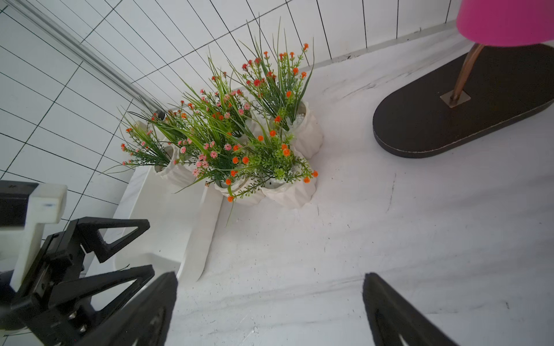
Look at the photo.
viewer distance to the spot at (332, 323):
25.8 cm
viewer distance to the spot at (347, 205):
30.8 cm
viewer distance to the spot at (185, 243):
45.3 cm
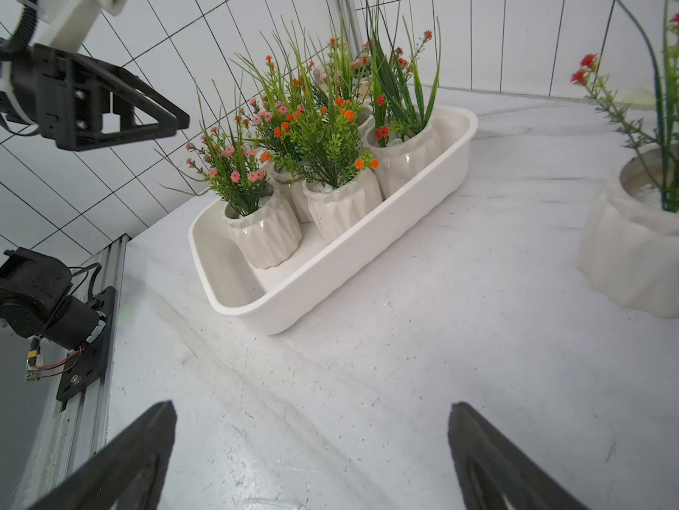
viewer distance to the spot at (251, 239):
35.7 cm
viewer distance to the spot at (29, 281):
32.6 cm
viewer distance to the spot at (469, 70):
53.6 cm
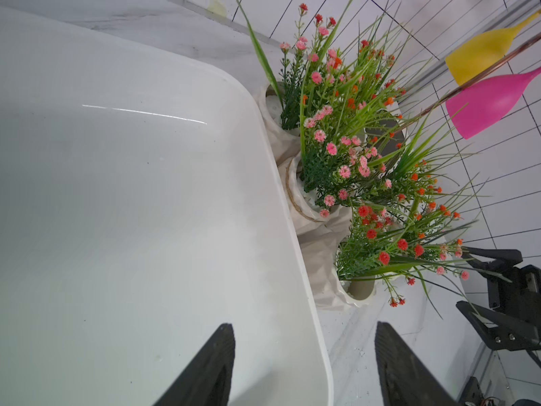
viewer distance to the spot at (200, 86):
24.5 cm
viewer distance to the spot at (480, 321):
27.2 cm
viewer distance to the spot at (479, 19):
49.4 cm
